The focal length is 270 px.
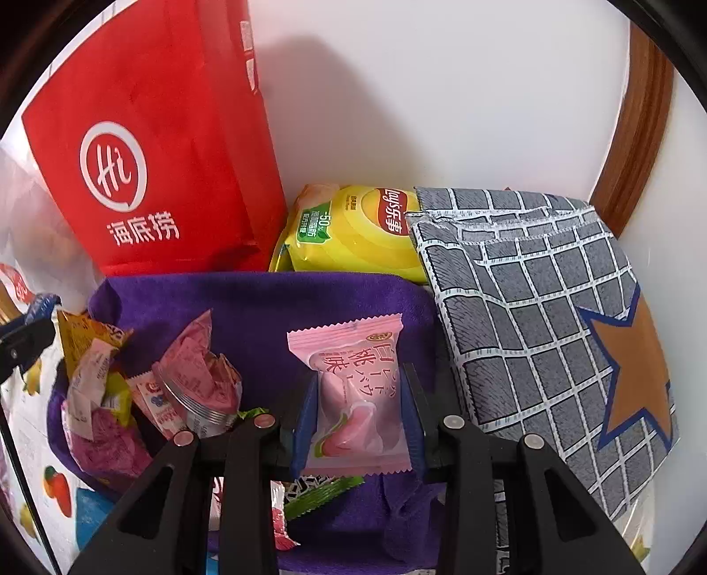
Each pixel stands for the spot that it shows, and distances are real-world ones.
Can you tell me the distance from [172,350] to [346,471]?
130 millimetres

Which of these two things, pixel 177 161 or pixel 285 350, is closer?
pixel 177 161

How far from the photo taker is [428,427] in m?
0.075

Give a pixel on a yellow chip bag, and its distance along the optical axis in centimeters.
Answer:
(354, 230), 23.0 centimeters

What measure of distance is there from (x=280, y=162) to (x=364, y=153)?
9.4cm

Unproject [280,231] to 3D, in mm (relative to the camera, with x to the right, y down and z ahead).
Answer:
(-78, -69, 257)

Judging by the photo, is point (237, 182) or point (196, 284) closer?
point (237, 182)

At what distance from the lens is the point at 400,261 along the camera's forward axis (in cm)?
22.8

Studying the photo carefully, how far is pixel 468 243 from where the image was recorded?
0.218 meters

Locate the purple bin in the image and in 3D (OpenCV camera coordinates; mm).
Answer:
(265, 301), at (-78, 1, 219)

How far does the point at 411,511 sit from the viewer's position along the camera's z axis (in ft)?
0.365

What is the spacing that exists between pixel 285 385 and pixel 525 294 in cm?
21.1

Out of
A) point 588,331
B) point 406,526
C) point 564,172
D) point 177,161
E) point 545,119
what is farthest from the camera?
point 564,172

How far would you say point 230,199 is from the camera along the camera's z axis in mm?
163

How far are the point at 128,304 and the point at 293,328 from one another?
0.202 metres

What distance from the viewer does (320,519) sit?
0.131 metres

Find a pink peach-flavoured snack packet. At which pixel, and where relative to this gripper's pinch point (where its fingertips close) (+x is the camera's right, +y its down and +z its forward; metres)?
(354, 394), offset (-0.003, 0.000, -0.028)

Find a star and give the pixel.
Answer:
[638, 362]

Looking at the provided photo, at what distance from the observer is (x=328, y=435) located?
9.7 cm

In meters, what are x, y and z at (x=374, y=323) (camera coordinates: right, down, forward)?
(0.007, 0.010, 0.123)

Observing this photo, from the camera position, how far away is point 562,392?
15.6cm
